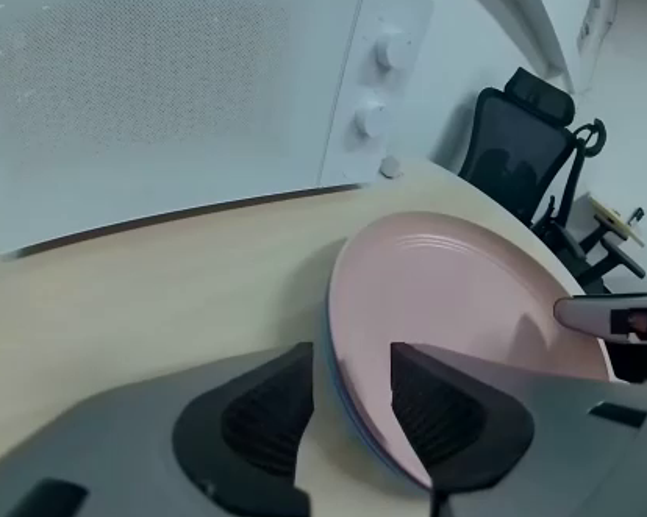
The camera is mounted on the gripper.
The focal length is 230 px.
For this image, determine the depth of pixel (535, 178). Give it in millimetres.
775 millimetres
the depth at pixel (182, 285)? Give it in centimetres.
17.8 centimetres
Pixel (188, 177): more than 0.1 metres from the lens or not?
yes
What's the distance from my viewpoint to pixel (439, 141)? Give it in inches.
37.4 inches
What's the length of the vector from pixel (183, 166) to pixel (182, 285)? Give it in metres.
0.098 metres
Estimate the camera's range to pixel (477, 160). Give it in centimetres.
84.5 centimetres
